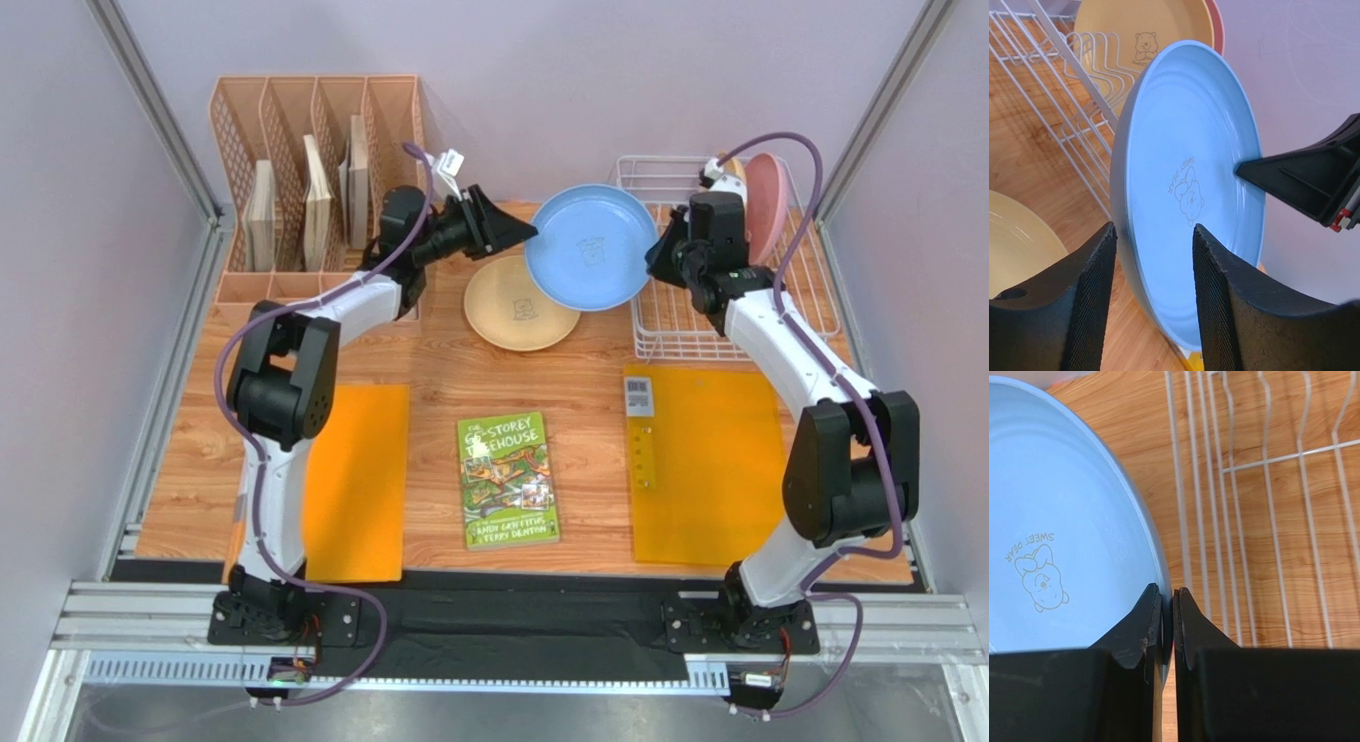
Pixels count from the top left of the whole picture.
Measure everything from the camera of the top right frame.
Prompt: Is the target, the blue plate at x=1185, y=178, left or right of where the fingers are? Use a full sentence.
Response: Relative to the gripper, the blue plate at x=1185, y=178 is on the right.

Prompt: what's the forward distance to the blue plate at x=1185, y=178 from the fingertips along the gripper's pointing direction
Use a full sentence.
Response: The fingertips would come level with the blue plate at x=1185, y=178 after a forward move of 0.087 m.

